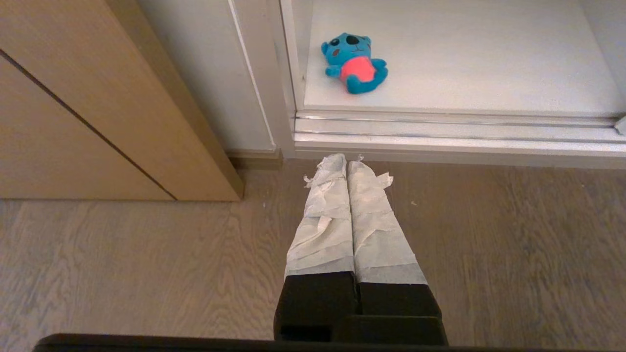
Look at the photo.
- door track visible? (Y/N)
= Y
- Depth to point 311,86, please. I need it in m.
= 0.778
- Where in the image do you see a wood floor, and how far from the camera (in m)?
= 147,264, 0.687 m
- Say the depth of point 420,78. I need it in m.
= 0.774
